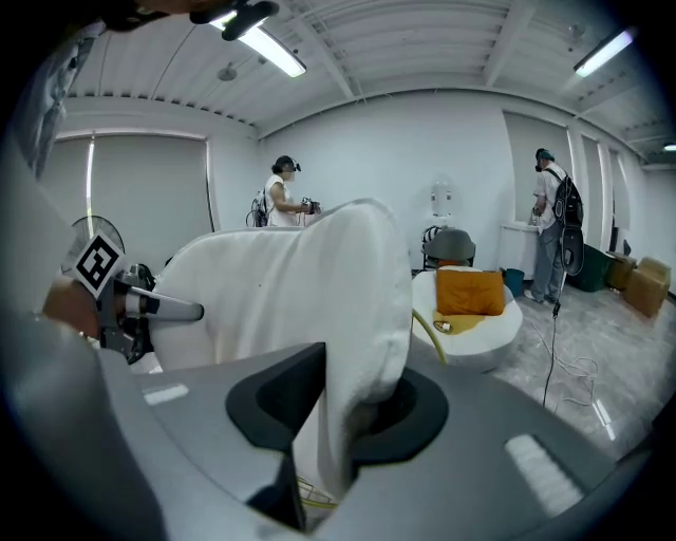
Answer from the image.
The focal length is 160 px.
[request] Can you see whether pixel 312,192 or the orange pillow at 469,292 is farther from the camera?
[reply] pixel 312,192
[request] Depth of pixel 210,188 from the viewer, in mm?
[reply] 1967 mm
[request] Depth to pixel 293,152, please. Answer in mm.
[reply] 2370 mm
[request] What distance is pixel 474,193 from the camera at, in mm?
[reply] 1613 mm
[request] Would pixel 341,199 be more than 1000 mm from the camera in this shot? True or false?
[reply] true
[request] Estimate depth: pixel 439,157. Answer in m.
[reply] 1.650 m
